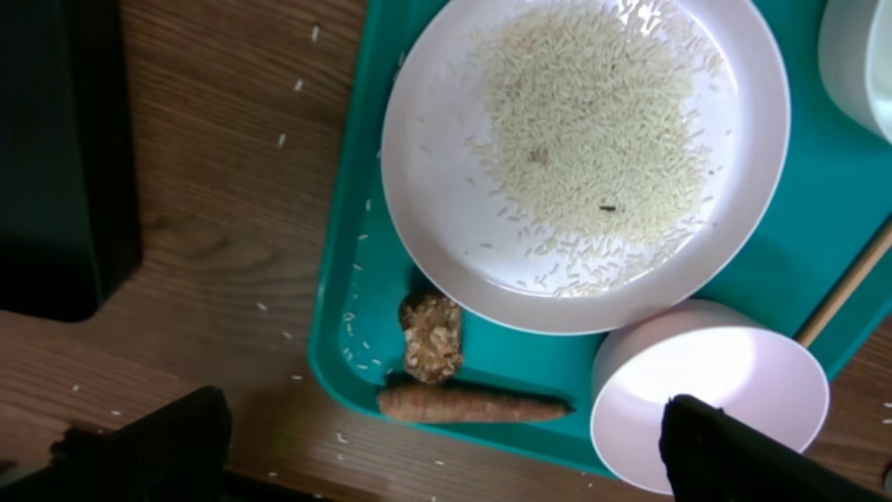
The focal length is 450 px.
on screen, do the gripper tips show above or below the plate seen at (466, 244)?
The gripper tips appear below the plate seen at (466, 244) in the image.
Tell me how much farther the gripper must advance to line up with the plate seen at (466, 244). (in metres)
0.155 metres.
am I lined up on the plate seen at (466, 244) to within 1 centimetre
No
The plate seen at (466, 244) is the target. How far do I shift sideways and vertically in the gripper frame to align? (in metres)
It's 0.011 metres to the right and 0.034 metres down in the gripper's frame.
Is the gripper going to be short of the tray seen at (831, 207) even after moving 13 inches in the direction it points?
No
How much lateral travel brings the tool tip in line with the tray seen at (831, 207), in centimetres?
20.2 centimetres to the right, more or less.
